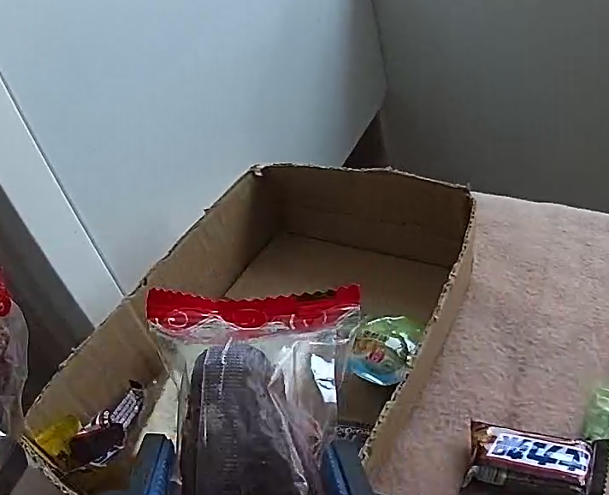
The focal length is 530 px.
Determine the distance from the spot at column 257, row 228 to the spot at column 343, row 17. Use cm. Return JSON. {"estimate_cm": 43.4}
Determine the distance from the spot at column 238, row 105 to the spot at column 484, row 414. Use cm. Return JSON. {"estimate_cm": 35.8}
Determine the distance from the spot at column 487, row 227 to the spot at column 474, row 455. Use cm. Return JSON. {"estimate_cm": 19.2}
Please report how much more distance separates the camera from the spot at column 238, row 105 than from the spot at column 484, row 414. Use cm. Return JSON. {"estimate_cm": 22.8}
